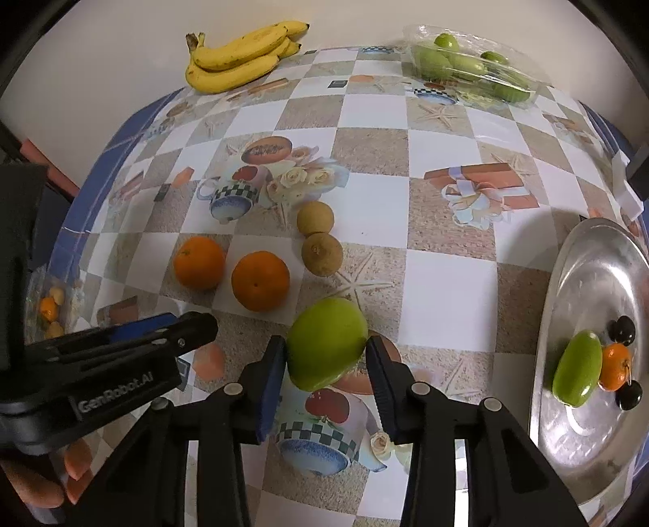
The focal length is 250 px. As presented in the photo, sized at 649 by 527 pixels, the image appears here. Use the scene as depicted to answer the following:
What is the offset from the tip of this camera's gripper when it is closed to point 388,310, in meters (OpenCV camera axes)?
(0.039, -0.017, 0.020)

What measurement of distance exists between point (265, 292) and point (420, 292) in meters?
0.10

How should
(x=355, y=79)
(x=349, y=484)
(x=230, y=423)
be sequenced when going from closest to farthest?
(x=230, y=423) → (x=349, y=484) → (x=355, y=79)

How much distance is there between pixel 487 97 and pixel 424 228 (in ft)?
0.75

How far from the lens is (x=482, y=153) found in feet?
0.55

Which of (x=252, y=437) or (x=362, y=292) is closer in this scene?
(x=252, y=437)

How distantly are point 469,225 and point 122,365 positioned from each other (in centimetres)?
20.8

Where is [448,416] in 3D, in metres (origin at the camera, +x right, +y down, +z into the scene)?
(0.038, 0.042, 0.061)

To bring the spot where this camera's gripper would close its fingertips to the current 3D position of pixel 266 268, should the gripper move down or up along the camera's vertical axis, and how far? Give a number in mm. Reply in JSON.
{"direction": "up", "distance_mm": 43}

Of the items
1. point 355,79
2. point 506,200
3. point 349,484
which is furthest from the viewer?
point 355,79

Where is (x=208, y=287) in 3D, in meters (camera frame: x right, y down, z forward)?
(-0.083, 0.006, 0.167)

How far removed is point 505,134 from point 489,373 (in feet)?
0.75

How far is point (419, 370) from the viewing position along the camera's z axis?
0.13 metres

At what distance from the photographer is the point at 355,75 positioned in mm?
238

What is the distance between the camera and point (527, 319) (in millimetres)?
126

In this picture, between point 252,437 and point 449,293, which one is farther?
point 449,293

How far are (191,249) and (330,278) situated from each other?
99 millimetres

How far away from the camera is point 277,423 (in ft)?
0.45

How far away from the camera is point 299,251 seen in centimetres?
17.4

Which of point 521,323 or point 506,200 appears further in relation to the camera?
point 506,200

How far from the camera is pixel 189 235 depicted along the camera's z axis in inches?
7.99

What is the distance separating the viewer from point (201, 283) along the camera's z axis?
6.28 inches

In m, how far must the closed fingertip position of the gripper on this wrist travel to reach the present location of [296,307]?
0.04

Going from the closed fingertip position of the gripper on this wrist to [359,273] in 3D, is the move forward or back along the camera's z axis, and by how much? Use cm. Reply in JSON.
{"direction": "forward", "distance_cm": 3.1}

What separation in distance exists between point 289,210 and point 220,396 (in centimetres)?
14.8

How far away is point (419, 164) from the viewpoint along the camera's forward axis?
17.6 cm

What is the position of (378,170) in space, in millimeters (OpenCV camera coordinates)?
(44, -86, 182)
